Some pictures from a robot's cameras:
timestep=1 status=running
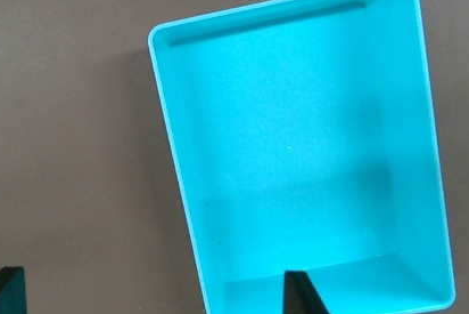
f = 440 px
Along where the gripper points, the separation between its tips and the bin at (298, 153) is 34.3 centimetres.
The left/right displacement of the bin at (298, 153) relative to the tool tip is 14.3 centimetres to the right.
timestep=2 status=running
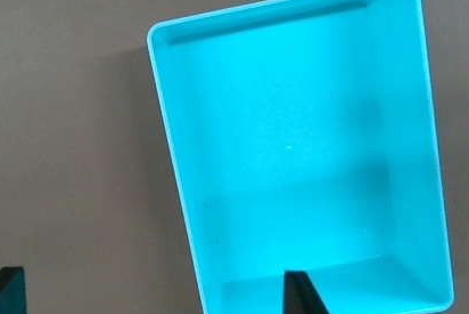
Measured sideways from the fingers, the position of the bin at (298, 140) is 14.1 centimetres to the right.
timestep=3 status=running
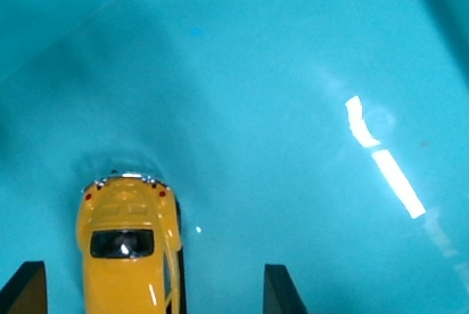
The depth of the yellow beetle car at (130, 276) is 18.5 centimetres.
